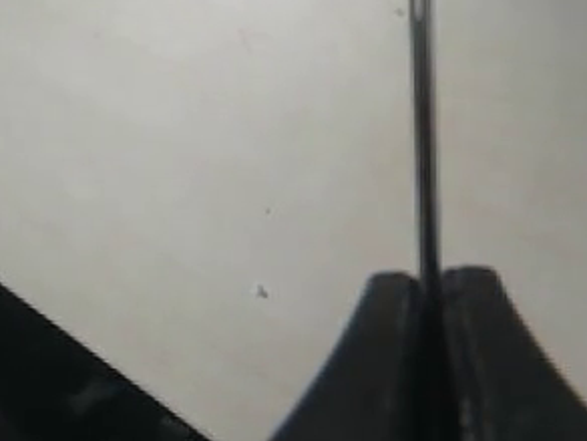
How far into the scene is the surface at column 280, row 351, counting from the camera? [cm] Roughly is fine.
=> 29cm
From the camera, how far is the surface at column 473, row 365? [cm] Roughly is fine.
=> 9cm
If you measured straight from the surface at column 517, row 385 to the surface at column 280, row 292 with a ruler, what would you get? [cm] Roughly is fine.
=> 20cm
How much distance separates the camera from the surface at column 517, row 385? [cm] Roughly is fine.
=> 9cm
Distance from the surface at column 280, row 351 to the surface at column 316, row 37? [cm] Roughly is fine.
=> 9cm
